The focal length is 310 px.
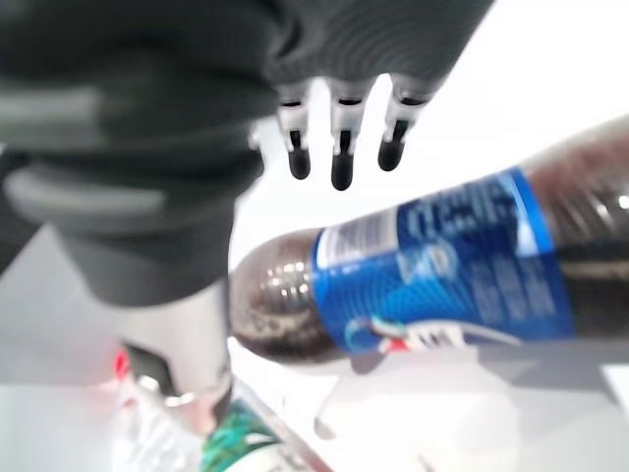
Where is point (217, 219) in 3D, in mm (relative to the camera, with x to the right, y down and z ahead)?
(-20, -8, 74)

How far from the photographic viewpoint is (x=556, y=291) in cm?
8.4

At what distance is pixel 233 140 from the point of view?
0.197 ft

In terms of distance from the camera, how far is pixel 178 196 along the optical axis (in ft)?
0.200

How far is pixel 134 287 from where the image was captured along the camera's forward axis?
7.9 centimetres

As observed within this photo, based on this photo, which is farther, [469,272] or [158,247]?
[469,272]

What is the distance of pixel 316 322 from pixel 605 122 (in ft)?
0.358

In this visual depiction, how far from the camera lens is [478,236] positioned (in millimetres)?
91

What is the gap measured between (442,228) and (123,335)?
4.05 inches

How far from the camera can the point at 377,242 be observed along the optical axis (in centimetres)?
11.0

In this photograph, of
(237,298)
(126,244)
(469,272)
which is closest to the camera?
(126,244)

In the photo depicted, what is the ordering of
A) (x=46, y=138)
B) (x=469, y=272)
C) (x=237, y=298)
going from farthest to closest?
(x=237, y=298) → (x=469, y=272) → (x=46, y=138)

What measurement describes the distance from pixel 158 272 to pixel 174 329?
23 millimetres

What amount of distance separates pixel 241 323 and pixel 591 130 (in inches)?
5.43

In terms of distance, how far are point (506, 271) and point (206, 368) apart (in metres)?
0.100

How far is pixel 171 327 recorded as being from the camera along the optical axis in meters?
0.092

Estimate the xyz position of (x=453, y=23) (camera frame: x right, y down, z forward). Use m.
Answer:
(0.030, -0.044, 0.060)

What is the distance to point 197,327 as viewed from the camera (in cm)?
9.6

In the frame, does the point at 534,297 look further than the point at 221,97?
Yes

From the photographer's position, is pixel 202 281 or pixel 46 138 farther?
pixel 202 281

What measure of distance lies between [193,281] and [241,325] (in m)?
0.061

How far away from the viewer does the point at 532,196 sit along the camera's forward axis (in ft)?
0.282

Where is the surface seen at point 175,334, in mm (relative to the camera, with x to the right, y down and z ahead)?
(-38, 25, 94)
